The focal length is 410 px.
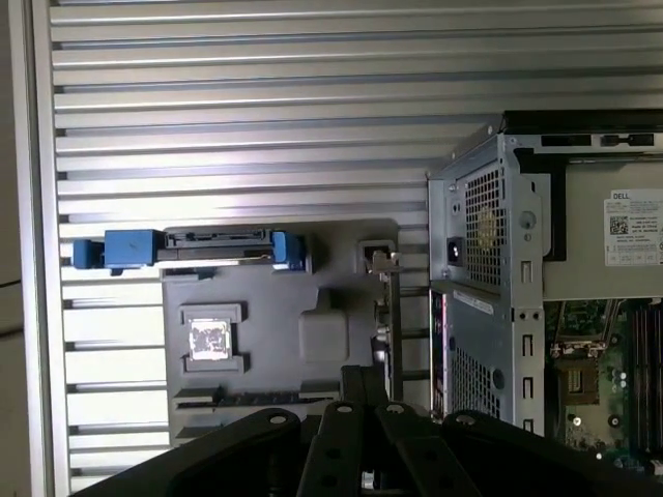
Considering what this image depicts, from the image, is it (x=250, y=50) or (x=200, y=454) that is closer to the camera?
(x=200, y=454)

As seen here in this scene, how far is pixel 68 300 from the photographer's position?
1.238 feet

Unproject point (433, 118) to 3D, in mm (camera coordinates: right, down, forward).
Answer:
(93, -124, 376)

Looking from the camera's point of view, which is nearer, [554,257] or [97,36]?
[554,257]

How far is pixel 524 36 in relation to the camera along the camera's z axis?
37.2 centimetres

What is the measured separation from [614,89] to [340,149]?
0.850ft

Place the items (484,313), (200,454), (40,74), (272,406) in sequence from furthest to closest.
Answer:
1. (40,74)
2. (272,406)
3. (484,313)
4. (200,454)

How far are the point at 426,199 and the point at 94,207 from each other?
30.6cm

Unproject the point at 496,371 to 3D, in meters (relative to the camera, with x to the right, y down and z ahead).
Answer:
(0.092, 0.066, 0.229)

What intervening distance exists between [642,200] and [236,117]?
31.6 cm

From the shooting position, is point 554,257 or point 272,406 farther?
point 272,406

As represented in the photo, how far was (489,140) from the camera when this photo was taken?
23.0 centimetres

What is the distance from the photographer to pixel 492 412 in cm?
23.6

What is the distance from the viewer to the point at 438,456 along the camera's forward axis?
0.086 meters

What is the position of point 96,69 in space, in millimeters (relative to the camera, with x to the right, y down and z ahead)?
(-217, -169, 374)

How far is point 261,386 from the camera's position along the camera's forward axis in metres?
0.373

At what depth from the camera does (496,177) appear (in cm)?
25.5

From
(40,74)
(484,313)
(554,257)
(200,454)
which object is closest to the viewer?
(200,454)

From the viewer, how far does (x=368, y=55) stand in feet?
1.228

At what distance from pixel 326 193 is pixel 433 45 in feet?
0.551

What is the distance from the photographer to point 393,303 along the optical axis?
29.7cm

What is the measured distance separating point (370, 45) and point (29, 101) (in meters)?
0.318

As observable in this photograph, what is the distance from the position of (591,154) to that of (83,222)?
0.403 meters
